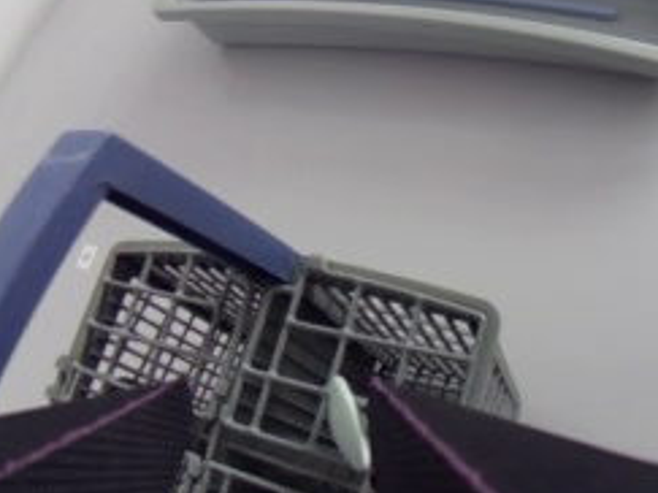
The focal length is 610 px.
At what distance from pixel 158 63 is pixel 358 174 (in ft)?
0.736

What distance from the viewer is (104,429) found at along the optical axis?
73 mm

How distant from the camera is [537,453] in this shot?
0.202 ft

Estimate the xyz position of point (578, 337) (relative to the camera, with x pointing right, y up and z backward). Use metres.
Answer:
(0.113, -0.041, -0.261)

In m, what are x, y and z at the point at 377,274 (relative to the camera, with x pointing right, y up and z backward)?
(0.014, -0.008, -0.177)

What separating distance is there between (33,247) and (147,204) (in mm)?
31

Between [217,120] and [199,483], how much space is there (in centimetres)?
28.9

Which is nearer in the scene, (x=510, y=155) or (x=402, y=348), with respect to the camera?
(x=402, y=348)

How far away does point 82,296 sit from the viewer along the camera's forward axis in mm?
389

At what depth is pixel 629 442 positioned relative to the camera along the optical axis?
0.765 ft

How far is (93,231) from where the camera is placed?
0.411 m

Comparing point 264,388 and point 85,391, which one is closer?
point 264,388

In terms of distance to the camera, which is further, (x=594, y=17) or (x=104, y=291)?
(x=594, y=17)

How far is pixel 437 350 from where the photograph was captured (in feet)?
0.530

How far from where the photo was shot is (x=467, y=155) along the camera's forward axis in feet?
1.060

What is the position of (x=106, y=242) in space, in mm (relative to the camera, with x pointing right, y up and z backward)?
(-152, 2, -402)

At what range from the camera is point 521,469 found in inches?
2.21

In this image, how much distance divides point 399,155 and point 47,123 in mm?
334

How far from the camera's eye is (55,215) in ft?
0.346

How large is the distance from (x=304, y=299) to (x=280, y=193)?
7.27 inches

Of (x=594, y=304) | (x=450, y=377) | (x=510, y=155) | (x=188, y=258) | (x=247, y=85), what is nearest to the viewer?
(x=450, y=377)

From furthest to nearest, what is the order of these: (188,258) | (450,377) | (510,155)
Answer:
1. (510,155)
2. (188,258)
3. (450,377)

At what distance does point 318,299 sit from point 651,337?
0.163 metres
